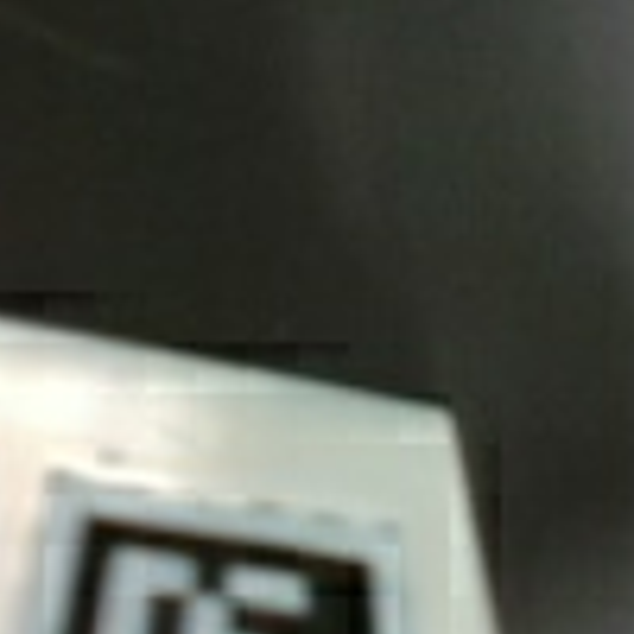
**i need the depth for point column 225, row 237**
8.6 centimetres.

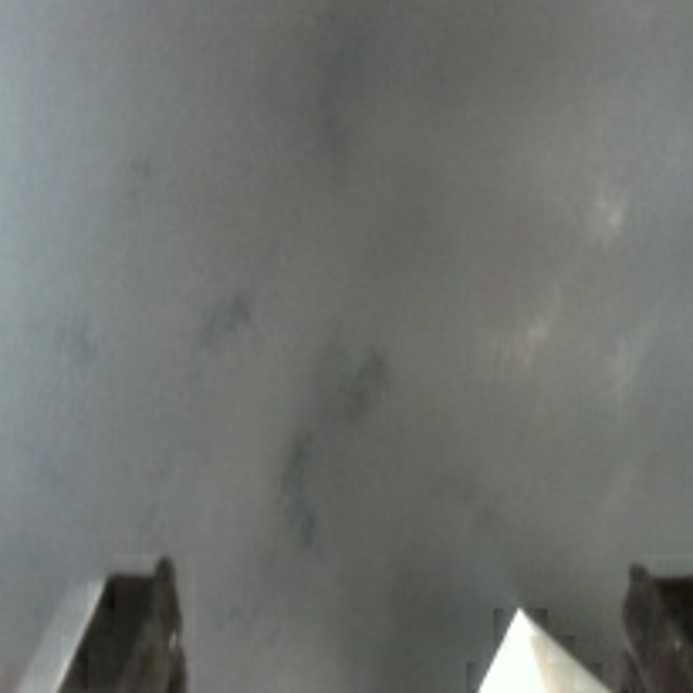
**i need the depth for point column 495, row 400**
15.7 centimetres.

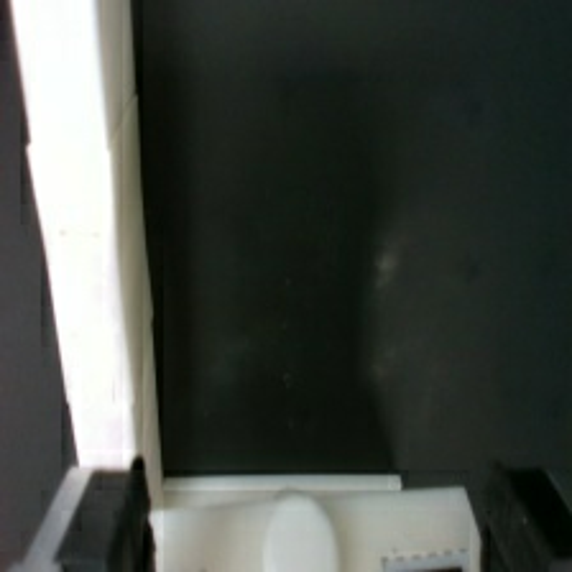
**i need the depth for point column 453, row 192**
15.6 centimetres.

